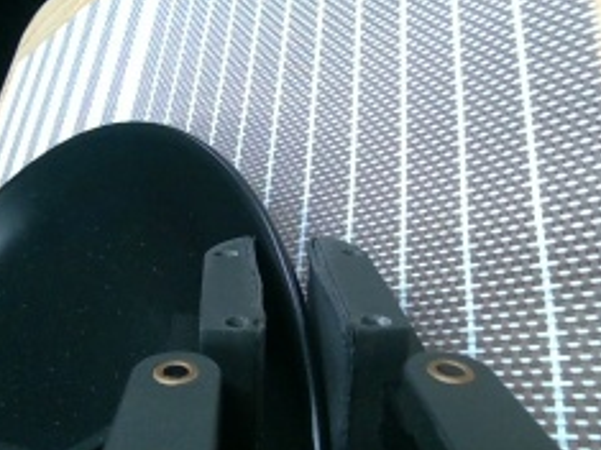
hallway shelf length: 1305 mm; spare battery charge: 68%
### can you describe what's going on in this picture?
a dark gripper is close up against the rim of a shiny black dish, with one finger on each side of the edge. the dish sits on a woven mat with pale stripes running across it. a bit of light wood shows in the top left corner.

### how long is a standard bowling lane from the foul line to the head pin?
60 feet, about 18.3 m

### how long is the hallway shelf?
1305 mm

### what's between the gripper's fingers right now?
the rim of a black dish

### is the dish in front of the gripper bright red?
no, the dish is black.

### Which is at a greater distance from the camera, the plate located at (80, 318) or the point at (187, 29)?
point at (187, 29)

